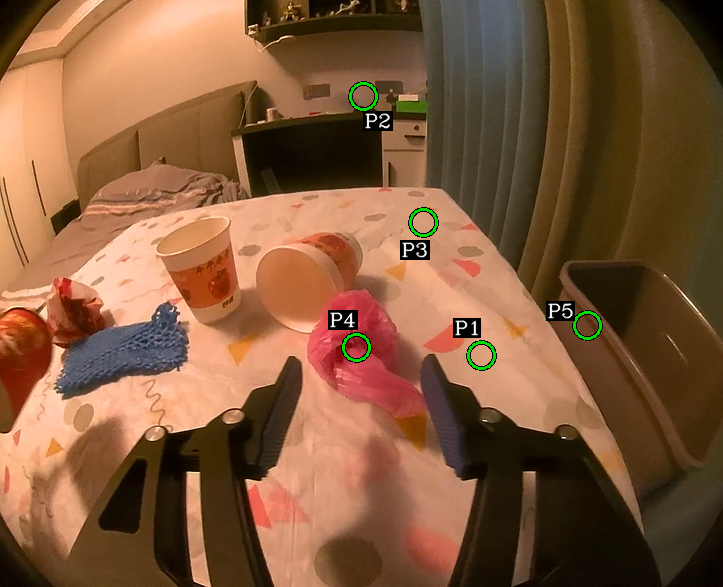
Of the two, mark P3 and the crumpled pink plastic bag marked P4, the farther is mark P3.
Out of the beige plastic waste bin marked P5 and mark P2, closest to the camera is the beige plastic waste bin marked P5.
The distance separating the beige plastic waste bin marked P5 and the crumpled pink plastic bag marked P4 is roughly 19 cm.
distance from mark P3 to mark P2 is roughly 162 cm
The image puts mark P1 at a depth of 19 cm.
